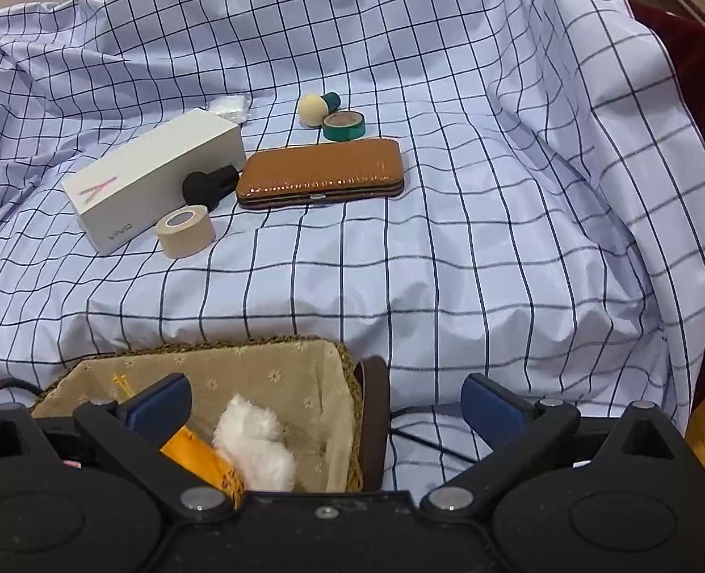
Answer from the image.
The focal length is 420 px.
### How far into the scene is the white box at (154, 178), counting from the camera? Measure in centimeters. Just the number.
35.4

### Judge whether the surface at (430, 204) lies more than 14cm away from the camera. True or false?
true

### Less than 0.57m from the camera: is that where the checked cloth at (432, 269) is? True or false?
true

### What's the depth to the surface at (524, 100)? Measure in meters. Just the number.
0.382

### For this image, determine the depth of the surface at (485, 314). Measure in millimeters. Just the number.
281

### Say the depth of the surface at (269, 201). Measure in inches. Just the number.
14.5

